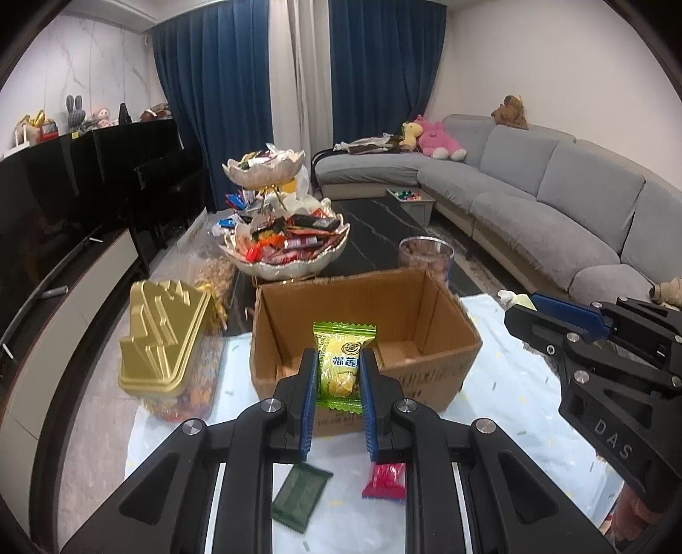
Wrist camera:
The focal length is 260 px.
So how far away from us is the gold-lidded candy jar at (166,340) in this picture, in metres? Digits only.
0.291

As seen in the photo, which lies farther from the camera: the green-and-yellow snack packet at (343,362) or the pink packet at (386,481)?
pink packet

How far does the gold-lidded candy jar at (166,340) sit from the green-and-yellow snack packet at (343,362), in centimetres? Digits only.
29.4

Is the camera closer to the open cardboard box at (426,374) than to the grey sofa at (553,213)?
yep

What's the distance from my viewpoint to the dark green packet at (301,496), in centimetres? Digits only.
23.4

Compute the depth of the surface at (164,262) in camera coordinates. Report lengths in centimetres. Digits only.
160.6

